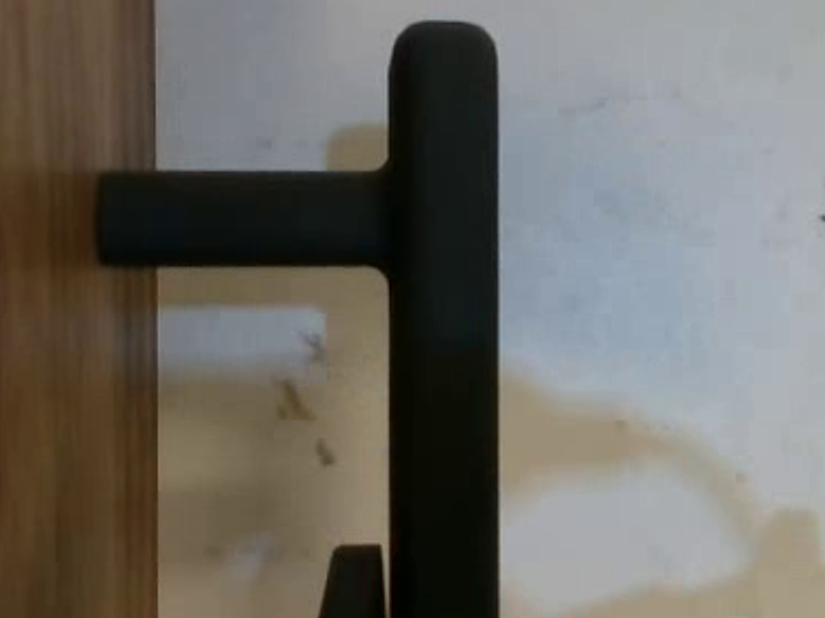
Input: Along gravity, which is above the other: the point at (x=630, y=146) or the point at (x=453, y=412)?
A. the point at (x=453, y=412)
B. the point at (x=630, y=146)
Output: A
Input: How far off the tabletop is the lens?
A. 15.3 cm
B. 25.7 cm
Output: B
